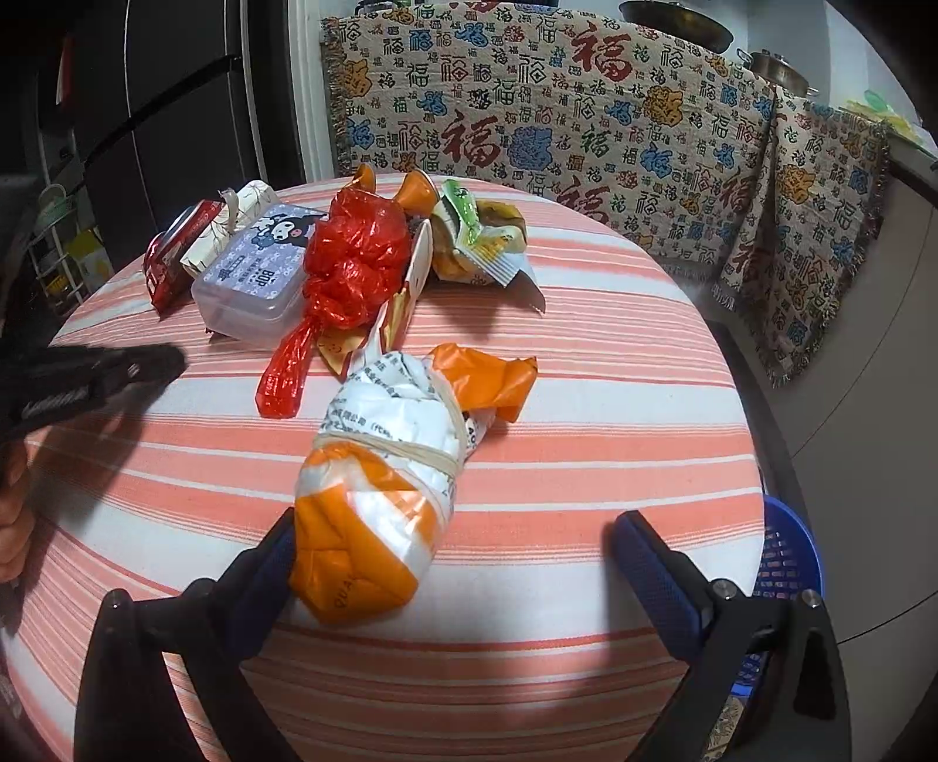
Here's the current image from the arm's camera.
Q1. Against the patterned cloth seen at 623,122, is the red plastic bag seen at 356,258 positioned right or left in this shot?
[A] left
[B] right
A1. A

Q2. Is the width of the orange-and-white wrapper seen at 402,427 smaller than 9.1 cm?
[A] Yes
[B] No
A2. A

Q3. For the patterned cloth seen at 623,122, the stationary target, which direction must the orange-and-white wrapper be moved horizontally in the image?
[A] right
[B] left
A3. A

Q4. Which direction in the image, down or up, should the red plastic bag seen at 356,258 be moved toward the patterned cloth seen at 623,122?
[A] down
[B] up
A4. B

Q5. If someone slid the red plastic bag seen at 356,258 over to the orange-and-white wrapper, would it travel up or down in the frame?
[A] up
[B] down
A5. B

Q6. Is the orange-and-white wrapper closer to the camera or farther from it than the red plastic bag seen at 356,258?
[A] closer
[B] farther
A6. A

